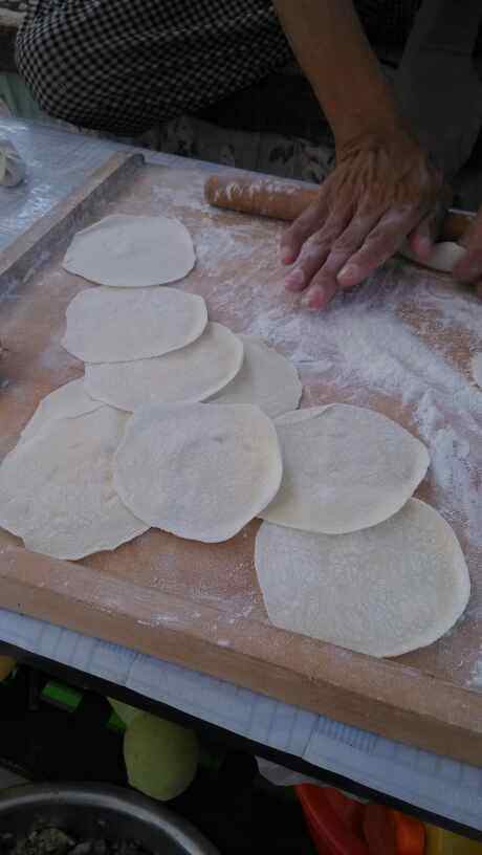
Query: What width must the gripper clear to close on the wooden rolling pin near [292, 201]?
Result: Just about 1.1 inches.
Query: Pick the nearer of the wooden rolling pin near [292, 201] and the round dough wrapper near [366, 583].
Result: The round dough wrapper is in front.
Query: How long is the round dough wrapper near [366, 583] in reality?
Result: It comes to about 4.5 inches.
